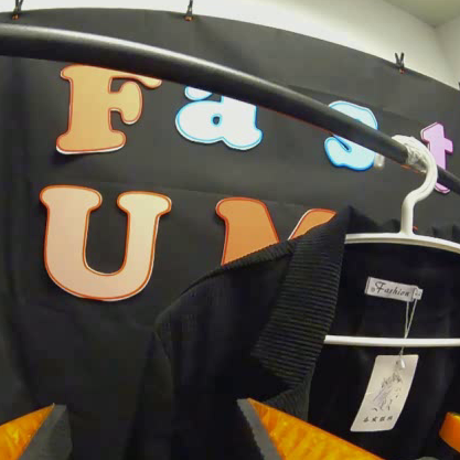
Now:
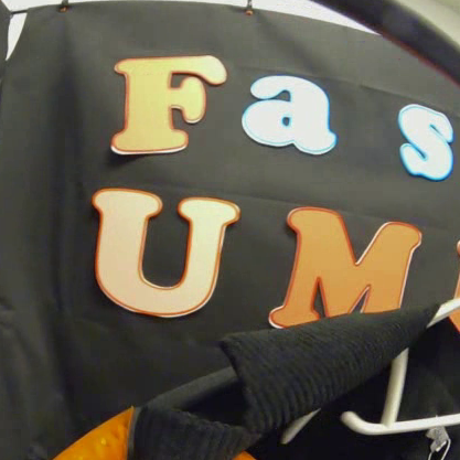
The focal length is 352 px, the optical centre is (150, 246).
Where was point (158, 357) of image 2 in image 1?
[104, 339]
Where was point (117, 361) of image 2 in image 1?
[68, 344]
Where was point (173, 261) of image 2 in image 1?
[114, 250]
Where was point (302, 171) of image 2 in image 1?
[231, 165]
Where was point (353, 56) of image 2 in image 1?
[284, 58]
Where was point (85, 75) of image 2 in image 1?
[33, 80]
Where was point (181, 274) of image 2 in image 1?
[121, 261]
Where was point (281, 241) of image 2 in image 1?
[211, 228]
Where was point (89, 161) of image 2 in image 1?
[36, 161]
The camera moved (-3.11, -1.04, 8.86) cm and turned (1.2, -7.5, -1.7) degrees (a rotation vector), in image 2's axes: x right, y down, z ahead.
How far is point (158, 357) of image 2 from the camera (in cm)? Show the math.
Match in image 1: (104, 339)
Lens distortion: too large to triangulate
Estimated depth: about 83.6 cm
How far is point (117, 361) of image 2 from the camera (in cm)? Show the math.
Match in image 1: (68, 344)
Lens distortion: too large to triangulate
Estimated depth: about 86.1 cm
